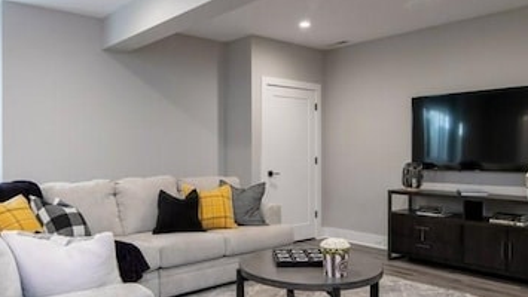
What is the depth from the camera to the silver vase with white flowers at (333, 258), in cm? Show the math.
Edges: (335, 237), (335, 279)
True size across the line of sight ≈ 24.8 cm
Size in the image = 279 - 237 = 42 px
Focal length ≈ 460 px
Depth = focal length · true size / size in the image = 460 · 24.8 / 42 = 271.6 cm
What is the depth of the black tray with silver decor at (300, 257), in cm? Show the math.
Edges: (272, 257), (322, 257)
True size across the line of sight ≈ 32.6 cm
Size in the image = 322 - 272 = 50 px
Depth = focal length · true size / size in the image = 460 · 32.6 / 50 = 299.9 cm
